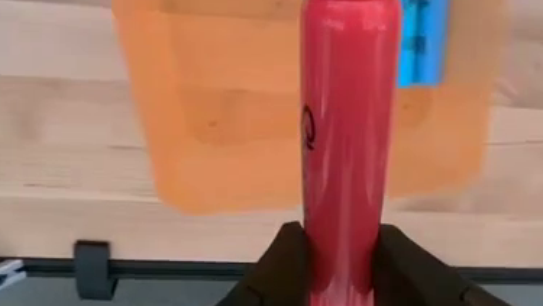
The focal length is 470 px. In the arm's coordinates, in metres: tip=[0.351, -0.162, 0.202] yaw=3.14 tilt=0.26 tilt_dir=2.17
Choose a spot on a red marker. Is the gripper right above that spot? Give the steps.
Red marker: pixel (343, 164)
Going straight down, the gripper lands at: (343, 250)
Error right in the picture ≈ -0.004 m
Error up in the picture ≈ 0.030 m
Picture right, in the arm's axes = (cos(yaw), sin(yaw)) = (cos(3.14), sin(3.14)) = (-1.000, 0.002)
Picture up, in the arm's axes = (-sin(yaw), cos(yaw)) = (-0.002, -1.000)
Move = error right × picture right + error up × picture up = -0.004 × (-1.000, 0.002) + 0.030 × (-0.002, -1.000) = (0.004, -0.030) m
New position = tip + move = (0.351, -0.162) + (0.004, -0.030) = (0.355, -0.192) m
Length of the move = √(0.004² + (-0.030)²) = 0.030 m
Lined up (within 0.02 m)? 0.030 ≥ 0.02, so no
